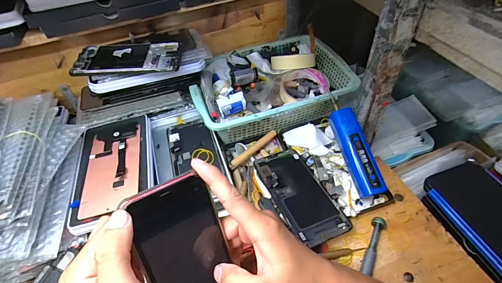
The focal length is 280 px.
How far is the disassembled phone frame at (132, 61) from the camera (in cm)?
42.1
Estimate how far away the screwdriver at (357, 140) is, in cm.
41.4
